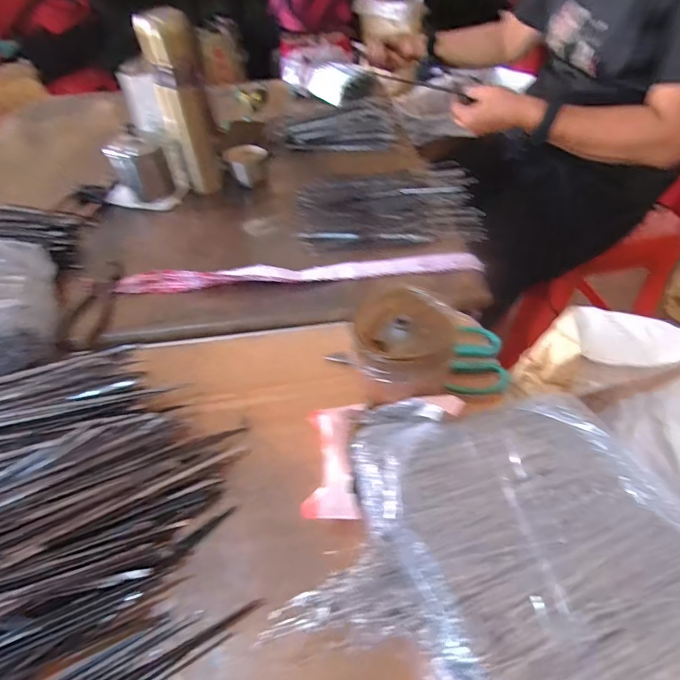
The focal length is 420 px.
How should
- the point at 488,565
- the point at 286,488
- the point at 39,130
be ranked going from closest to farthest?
the point at 488,565, the point at 286,488, the point at 39,130

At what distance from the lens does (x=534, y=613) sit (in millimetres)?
231

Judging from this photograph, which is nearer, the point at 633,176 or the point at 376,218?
the point at 376,218

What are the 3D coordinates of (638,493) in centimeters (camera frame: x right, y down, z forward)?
(19.7, 10.1, 27.6)

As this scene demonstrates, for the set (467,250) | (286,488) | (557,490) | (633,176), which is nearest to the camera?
(557,490)

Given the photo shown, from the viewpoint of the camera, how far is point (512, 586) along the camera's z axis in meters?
0.240

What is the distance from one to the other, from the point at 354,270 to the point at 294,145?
0.392 meters

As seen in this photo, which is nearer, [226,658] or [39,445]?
[226,658]

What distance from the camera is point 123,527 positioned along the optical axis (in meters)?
0.327

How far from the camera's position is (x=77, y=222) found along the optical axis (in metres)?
0.644

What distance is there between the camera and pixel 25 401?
0.390 meters

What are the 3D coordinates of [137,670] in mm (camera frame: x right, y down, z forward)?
(-138, 225, 285)

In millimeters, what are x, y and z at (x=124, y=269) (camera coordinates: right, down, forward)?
(-291, -95, 566)

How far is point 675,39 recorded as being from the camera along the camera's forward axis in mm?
557

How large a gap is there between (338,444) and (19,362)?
365 mm

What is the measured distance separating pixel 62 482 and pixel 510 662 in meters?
0.332

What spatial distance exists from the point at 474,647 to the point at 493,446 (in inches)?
5.07

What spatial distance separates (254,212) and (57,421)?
1.440 feet

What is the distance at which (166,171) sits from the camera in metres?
0.677

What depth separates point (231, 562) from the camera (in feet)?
1.083

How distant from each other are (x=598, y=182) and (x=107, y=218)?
0.800 metres

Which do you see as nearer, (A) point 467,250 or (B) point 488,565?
(B) point 488,565

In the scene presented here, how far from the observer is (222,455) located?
38.0cm
